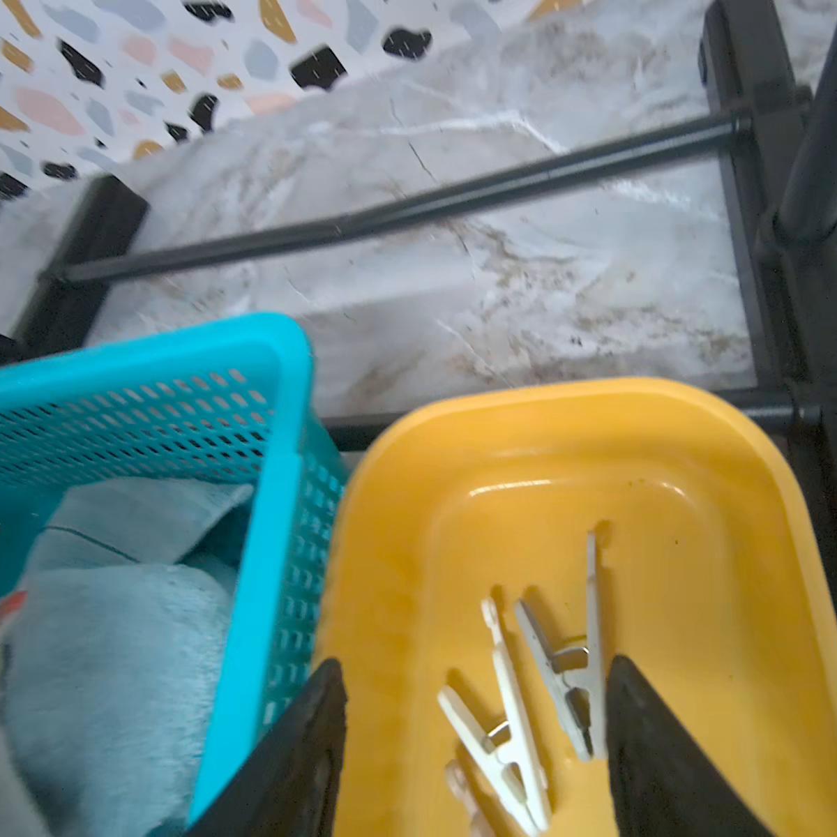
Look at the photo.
tool tip to the pale blue towel at (121, 630) along axis: 0.073 metres.
the yellow tray at (540, 399) lateral offset from the fingertips: Right by 0.024 metres.
side offset from the jaws to the pale blue towel at (121, 630): Left by 0.148 metres.
gripper-frame vertical shift to the yellow tray at (540, 399): Up by 0.012 metres.
forward distance from the jaw tips along the approach axis to the yellow tray at (540, 399): 0.104 metres.
